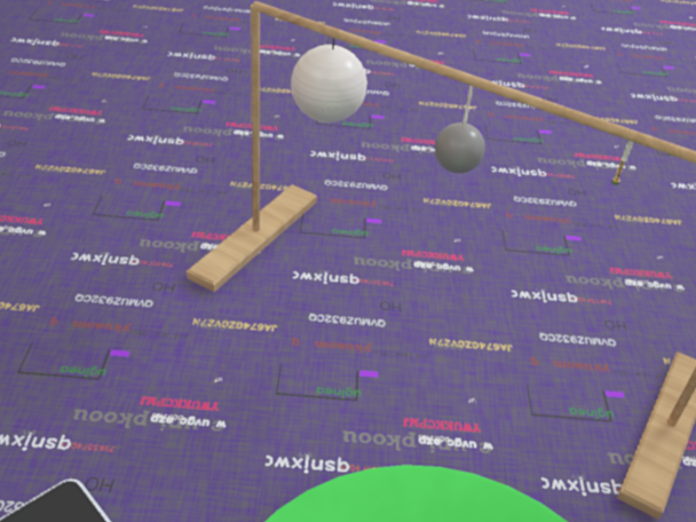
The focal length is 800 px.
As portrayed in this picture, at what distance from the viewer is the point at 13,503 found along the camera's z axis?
0.528 metres

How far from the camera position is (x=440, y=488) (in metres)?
0.536

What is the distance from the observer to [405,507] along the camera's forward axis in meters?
0.529

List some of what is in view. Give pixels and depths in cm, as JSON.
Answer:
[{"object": "ball", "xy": [459, 148], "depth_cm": 55.4}]

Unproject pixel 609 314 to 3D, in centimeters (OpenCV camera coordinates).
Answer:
(23.1, 4.7, 70.6)

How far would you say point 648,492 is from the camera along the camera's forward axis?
555 millimetres

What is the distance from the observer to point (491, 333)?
67.7 centimetres

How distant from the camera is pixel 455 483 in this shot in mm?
537

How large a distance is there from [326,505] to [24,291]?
0.329 m

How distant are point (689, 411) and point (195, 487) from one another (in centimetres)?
37.4

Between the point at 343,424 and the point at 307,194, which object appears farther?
the point at 307,194

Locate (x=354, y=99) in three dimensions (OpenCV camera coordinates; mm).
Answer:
(5, -119, 585)

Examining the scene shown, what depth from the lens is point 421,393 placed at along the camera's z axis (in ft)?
2.043

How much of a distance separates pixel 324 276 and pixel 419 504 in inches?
9.70

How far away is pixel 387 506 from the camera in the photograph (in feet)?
1.732

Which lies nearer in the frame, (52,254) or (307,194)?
(52,254)

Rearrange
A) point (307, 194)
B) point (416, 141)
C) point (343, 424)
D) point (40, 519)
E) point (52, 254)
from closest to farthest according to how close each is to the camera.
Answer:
point (40, 519) → point (343, 424) → point (52, 254) → point (307, 194) → point (416, 141)

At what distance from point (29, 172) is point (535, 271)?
1.657 ft
